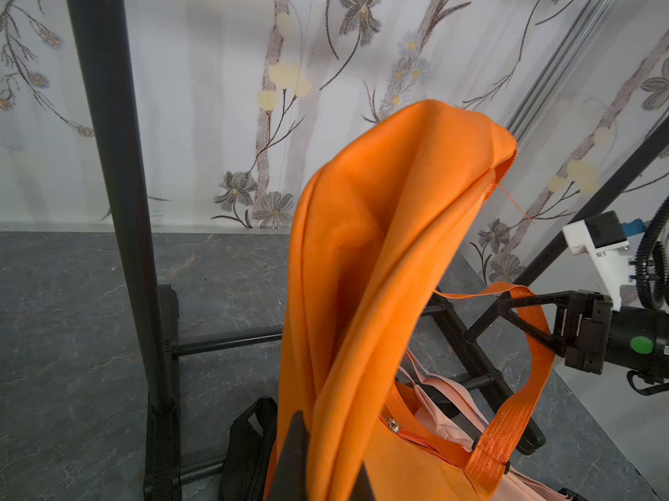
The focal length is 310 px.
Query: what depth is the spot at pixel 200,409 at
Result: Somewhere near 40.8cm.
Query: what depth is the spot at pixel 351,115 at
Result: Somewhere near 65.1cm.
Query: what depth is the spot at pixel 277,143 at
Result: Somewhere near 63.2cm.
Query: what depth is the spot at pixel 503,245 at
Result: Somewhere near 85.9cm.
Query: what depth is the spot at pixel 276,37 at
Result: Somewhere near 52.1cm.
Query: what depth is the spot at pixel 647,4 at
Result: Somewhere near 60.5cm.
